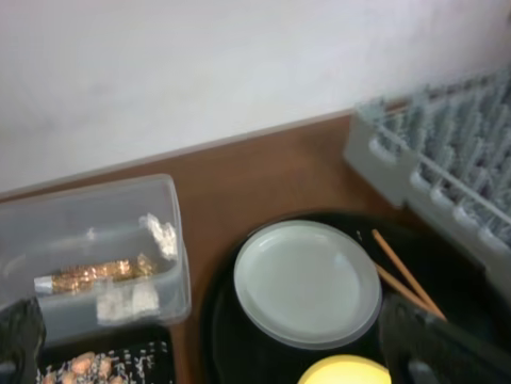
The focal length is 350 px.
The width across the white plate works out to 19 cm.
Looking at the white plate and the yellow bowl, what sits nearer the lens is the yellow bowl.
